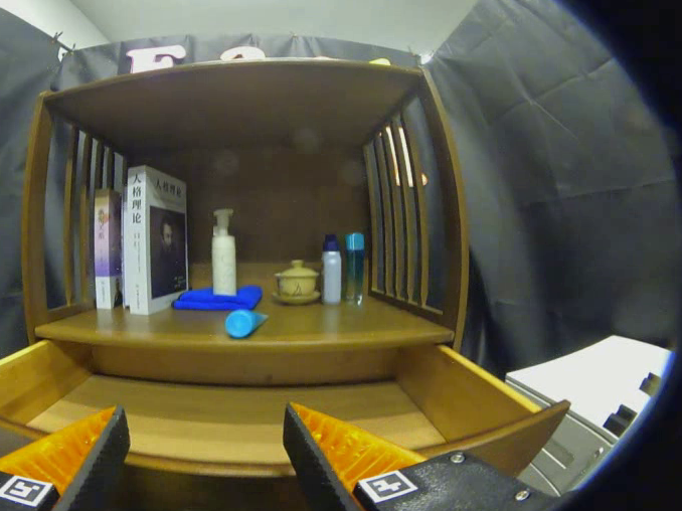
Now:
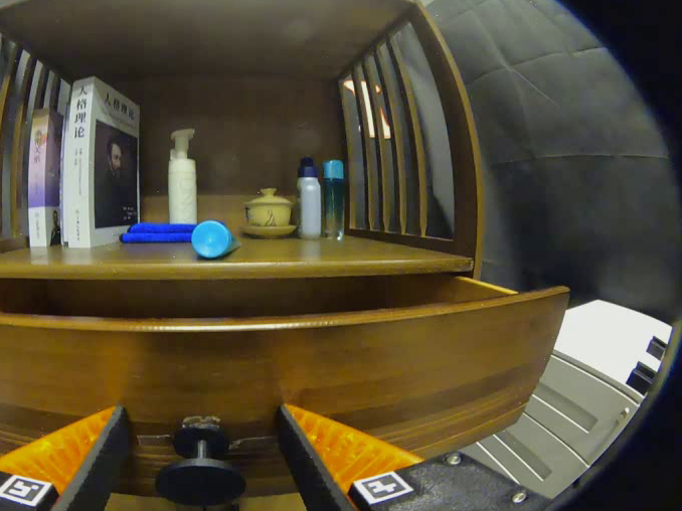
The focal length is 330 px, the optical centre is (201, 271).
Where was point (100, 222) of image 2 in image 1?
[155, 293]
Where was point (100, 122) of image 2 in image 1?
[153, 207]
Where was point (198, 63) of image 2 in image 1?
[235, 139]
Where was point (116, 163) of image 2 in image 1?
[167, 241]
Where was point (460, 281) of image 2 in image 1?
[442, 352]
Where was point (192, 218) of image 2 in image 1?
[232, 288]
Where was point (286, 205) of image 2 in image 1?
[311, 277]
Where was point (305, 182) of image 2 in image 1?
[328, 256]
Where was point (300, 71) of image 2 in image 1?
[327, 141]
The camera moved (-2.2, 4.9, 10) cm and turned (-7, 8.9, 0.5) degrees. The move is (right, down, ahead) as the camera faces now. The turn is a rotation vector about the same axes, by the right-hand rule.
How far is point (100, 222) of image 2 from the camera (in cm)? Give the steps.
Same point in image 1: (155, 293)
Lens distortion: too large to triangulate
Depth by eye ~ 42.2 cm
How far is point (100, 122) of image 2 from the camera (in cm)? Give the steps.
Same point in image 1: (153, 207)
Lens distortion: too large to triangulate
Depth by eye ~ 39.3 cm
